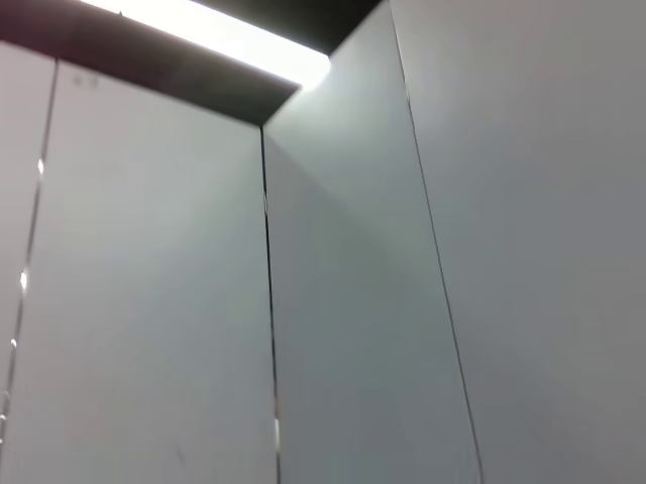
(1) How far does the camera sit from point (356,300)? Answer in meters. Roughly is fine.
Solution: 0.85
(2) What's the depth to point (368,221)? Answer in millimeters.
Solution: 864
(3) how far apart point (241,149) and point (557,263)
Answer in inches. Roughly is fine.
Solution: 28
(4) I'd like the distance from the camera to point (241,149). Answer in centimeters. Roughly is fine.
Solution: 116
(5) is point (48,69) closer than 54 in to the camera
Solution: Yes.
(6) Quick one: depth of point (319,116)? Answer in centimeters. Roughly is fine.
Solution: 103
